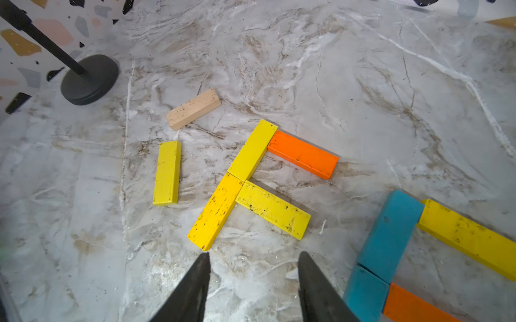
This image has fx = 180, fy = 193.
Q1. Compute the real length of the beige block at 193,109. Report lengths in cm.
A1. 9.0 centimeters.

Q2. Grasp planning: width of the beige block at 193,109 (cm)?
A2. 3.1 centimeters.

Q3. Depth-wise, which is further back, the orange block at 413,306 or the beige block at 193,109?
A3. The beige block.

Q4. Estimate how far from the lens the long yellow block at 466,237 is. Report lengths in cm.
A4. 18.1 centimeters.

